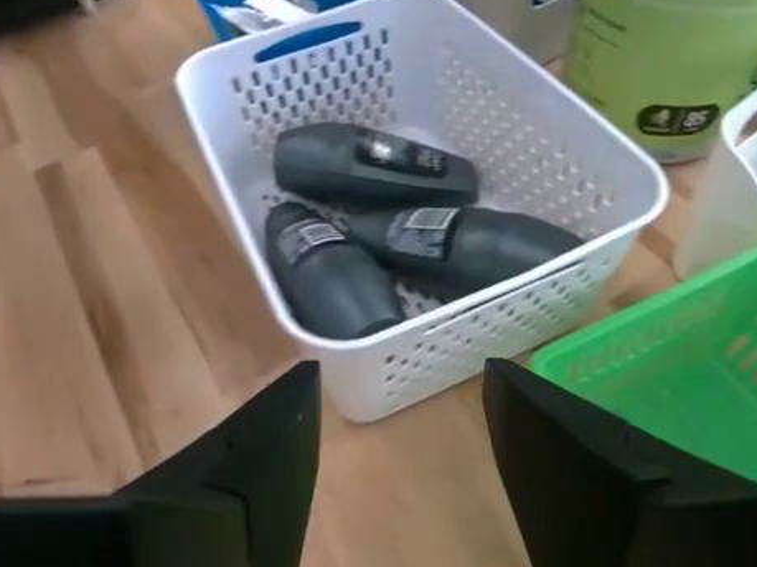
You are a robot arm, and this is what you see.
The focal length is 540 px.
(1) One statement says the white basket located at (573, 147) is right of the image centre; another says it is left. Which should be accepted, the first or the second?
Solution: the first
(2) Which way should the camera pan to bring the green tray located at (746, 378) to the middle of the frame: right or left?
Solution: right
